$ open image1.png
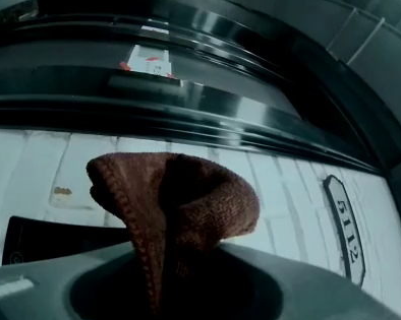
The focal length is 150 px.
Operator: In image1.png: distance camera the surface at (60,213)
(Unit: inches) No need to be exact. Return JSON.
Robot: {"value_in": 4}
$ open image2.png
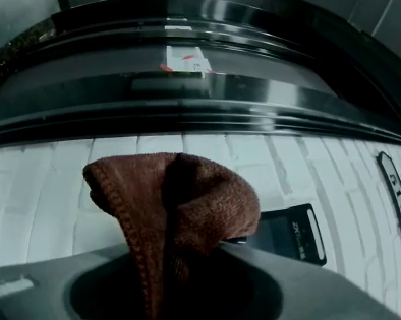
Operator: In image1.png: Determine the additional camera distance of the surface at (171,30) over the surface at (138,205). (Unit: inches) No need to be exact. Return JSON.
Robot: {"value_in": 33}
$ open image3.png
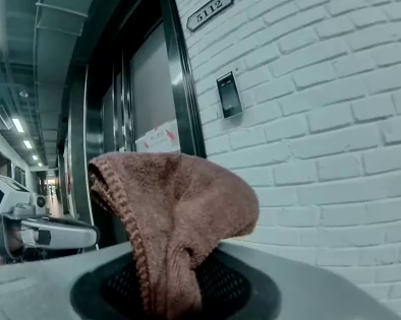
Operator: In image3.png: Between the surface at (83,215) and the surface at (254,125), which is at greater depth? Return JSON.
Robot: {"value": "surface at (83,215)"}
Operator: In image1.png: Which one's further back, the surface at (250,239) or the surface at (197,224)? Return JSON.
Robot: {"value": "surface at (250,239)"}
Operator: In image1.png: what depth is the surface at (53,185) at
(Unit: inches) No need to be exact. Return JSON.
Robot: {"value_in": 5}
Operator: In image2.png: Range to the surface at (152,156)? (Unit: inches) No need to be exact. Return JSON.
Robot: {"value_in": 4}
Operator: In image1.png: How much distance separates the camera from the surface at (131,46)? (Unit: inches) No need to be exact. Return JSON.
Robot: {"value_in": 29}
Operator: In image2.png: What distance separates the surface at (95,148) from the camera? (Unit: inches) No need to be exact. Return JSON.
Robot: {"value_in": 7}
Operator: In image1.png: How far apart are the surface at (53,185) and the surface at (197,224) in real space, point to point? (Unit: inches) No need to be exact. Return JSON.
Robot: {"value_in": 6}
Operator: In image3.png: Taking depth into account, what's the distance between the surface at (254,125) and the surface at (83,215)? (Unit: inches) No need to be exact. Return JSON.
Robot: {"value_in": 100}
